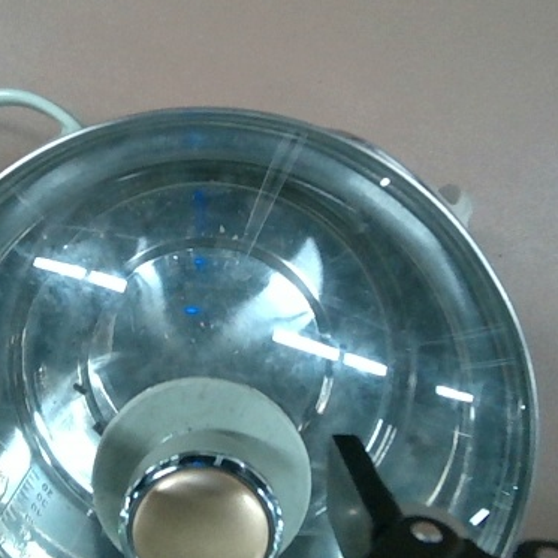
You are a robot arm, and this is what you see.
| the tan knob at column 205, row 525 left-right relation to gripper | right |
| the lid at column 205, row 314 left-right relation to gripper | right |
| Aim at the lid at column 205, row 314 image vertical direction | up |
| the lid at column 205, row 314 distance along gripper axis | 5.6 in |
